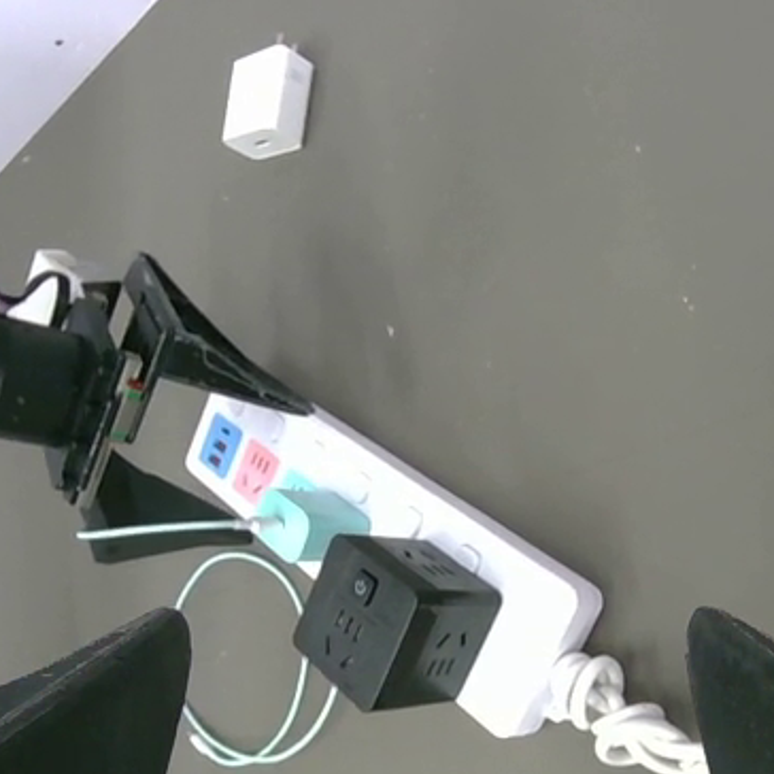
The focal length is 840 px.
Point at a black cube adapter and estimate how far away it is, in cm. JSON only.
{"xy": [394, 621], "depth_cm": 34.7}
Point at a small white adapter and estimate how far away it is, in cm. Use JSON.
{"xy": [266, 101], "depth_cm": 54.3}
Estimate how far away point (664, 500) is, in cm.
37.3
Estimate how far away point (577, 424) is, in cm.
40.6
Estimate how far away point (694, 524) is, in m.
0.36
